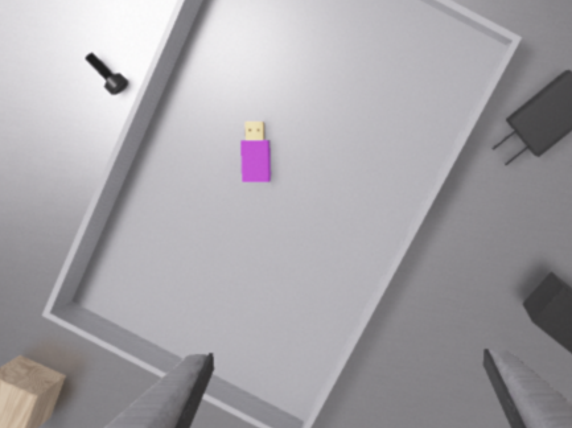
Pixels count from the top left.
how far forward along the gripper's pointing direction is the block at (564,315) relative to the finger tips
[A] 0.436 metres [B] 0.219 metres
B
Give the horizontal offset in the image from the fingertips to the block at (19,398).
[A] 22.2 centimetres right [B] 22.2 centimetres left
B
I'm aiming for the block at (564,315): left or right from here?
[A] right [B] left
A
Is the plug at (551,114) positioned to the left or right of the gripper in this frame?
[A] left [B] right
B
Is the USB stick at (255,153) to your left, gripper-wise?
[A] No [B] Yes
B
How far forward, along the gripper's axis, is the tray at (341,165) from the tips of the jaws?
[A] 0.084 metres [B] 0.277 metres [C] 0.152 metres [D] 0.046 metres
B
